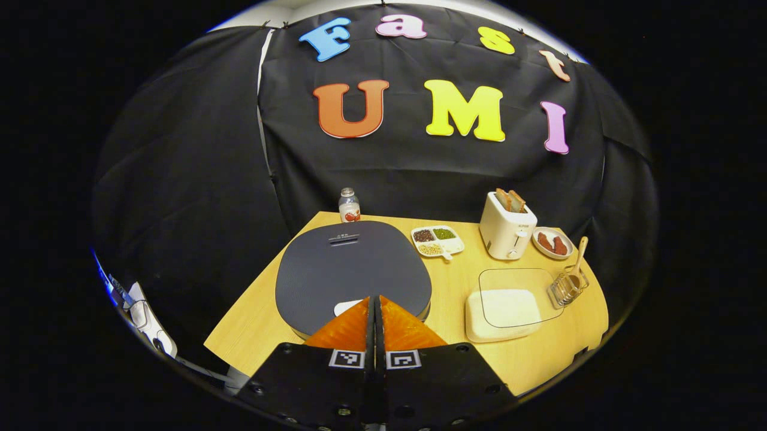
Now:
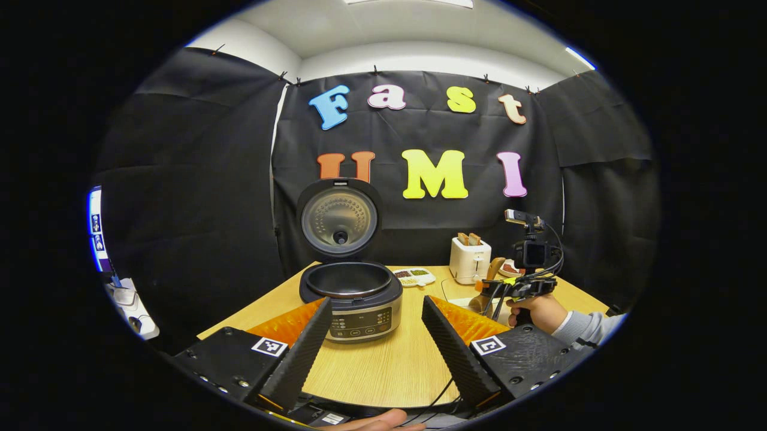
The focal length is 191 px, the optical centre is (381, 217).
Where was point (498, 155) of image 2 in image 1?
[542, 104]
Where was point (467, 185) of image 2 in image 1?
[504, 128]
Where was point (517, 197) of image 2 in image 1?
[558, 153]
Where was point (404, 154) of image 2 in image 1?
[427, 84]
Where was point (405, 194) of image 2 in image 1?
[428, 129]
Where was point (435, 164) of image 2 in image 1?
[467, 98]
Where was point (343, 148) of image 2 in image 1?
[346, 78]
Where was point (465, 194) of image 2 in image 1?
[501, 137]
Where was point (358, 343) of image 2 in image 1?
hidden
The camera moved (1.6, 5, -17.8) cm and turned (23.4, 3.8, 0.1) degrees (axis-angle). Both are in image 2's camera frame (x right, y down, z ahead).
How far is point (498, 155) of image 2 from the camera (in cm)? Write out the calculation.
Same point in image 1: (542, 104)
Lens distortion: too large to triangulate
Depth ≈ 82.6 cm
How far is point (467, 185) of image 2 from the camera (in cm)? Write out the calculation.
Same point in image 1: (504, 128)
Lens distortion: too large to triangulate
Depth ≈ 87.9 cm
